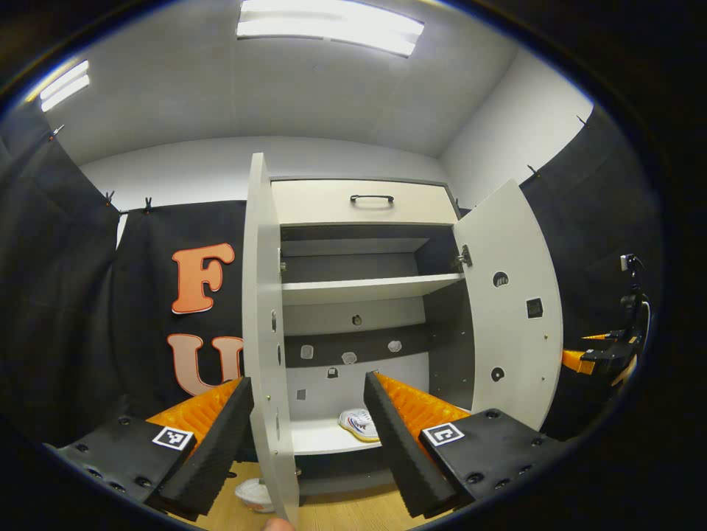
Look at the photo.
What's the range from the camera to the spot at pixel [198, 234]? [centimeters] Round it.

It's roughly 83 cm from the lens.

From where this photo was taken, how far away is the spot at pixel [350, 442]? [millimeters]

Around 408 mm.

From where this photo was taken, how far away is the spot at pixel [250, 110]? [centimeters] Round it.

I'd estimate 156 cm.

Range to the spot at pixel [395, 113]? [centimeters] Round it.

189 cm or so.

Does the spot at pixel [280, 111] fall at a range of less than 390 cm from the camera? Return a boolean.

True

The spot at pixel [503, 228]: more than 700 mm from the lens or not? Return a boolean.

False

